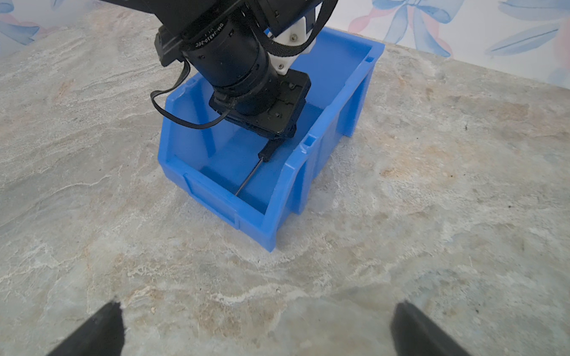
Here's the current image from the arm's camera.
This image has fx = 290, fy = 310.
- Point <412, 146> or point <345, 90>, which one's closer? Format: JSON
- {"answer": "point <345, 90>"}
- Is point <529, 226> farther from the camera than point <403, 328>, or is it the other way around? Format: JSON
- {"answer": "point <529, 226>"}
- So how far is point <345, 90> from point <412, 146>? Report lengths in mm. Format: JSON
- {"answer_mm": 163}
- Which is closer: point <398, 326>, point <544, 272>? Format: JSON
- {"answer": "point <398, 326>"}
